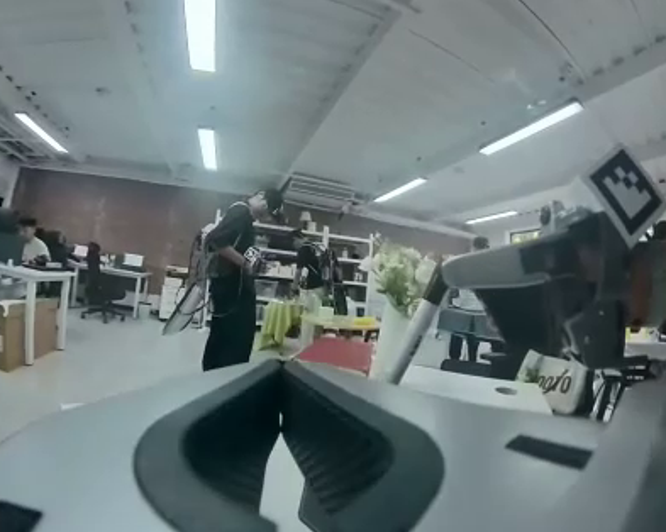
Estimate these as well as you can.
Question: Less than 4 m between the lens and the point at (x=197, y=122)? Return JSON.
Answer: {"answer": true}

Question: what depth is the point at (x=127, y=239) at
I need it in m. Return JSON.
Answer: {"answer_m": 3.4}

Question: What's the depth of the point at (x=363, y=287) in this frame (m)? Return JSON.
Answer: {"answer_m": 5.3}

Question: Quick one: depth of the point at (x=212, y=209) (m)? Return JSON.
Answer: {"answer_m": 4.0}

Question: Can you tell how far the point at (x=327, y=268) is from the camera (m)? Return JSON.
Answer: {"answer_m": 3.1}

